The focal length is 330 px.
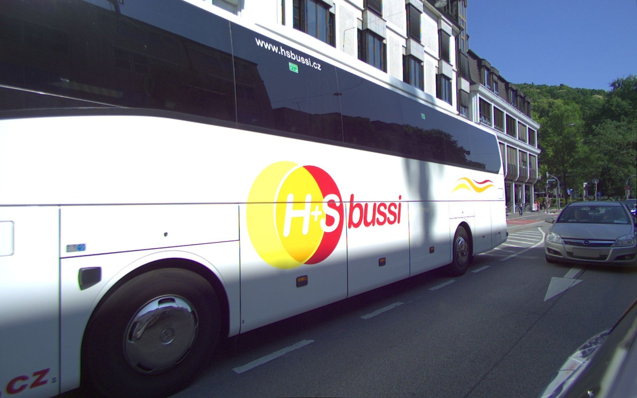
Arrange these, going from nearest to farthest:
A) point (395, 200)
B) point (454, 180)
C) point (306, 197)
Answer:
point (306, 197) < point (395, 200) < point (454, 180)

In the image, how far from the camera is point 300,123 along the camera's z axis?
11.9 feet

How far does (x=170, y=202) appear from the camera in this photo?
8.92 ft

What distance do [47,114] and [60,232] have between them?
728mm

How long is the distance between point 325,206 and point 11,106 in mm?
2857

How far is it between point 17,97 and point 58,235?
2.81 feet

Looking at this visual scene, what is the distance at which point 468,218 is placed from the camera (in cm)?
707

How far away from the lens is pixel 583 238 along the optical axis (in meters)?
7.16

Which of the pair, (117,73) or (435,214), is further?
(435,214)

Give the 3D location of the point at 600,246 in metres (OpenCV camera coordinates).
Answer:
(5.99, 1.04, 6.88)

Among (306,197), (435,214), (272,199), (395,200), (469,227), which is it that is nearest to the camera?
(272,199)

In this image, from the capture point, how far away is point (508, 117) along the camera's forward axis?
3552 centimetres

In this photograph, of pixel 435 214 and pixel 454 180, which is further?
pixel 454 180

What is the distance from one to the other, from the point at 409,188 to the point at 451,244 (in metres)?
1.80

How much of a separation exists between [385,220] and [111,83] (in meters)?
3.67

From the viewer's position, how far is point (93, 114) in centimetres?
233

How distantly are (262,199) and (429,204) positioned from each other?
356 cm

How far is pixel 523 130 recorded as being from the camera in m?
39.6

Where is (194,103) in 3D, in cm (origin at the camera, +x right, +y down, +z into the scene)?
(-101, -75, 280)

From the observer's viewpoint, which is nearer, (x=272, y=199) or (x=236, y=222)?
(x=236, y=222)

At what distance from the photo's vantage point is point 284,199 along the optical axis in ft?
11.6

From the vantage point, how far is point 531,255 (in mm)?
9211

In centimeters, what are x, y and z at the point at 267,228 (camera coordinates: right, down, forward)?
(-48, 32, 332)
